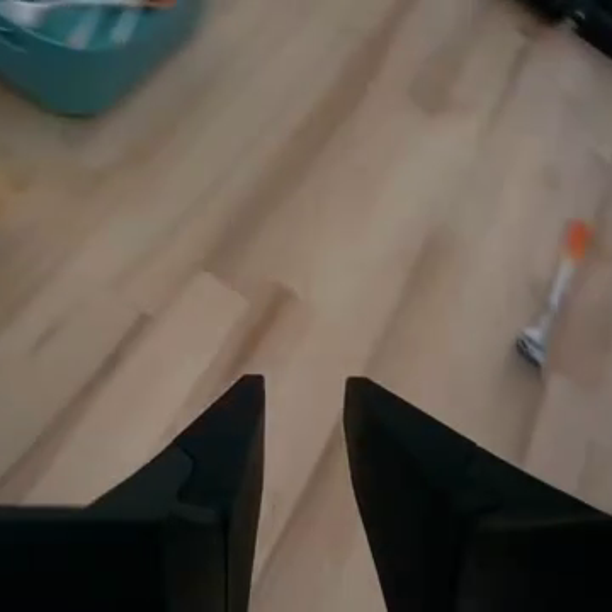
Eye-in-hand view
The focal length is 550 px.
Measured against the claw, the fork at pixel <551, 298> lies right.
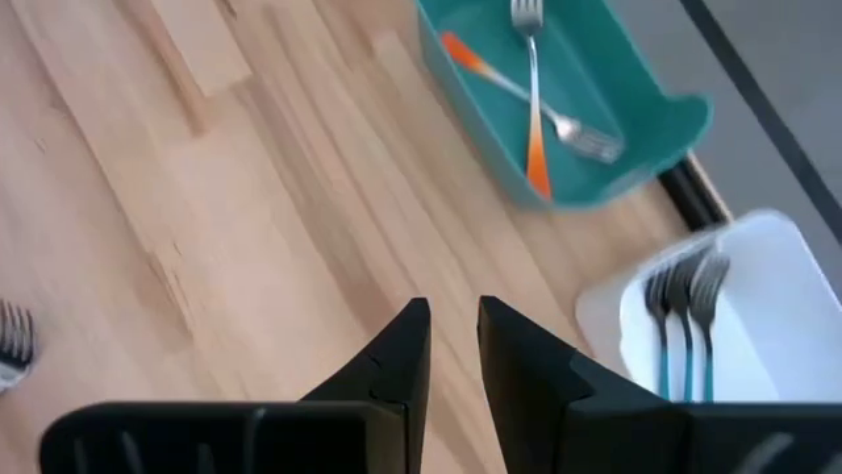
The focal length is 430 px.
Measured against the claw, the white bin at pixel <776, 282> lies right.
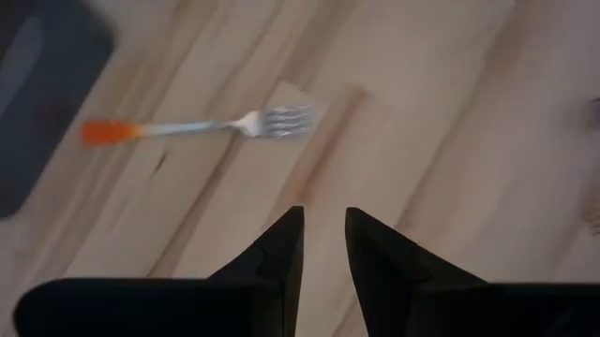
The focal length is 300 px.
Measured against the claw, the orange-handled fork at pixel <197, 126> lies left.
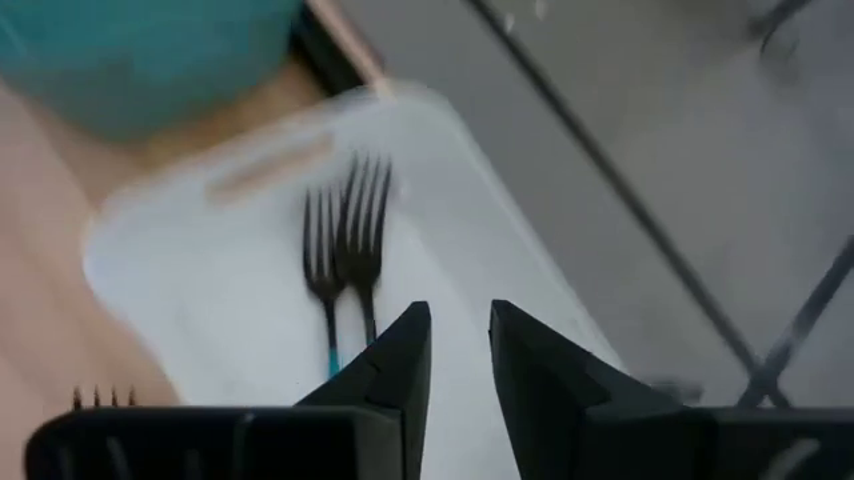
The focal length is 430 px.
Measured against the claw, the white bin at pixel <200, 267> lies left.
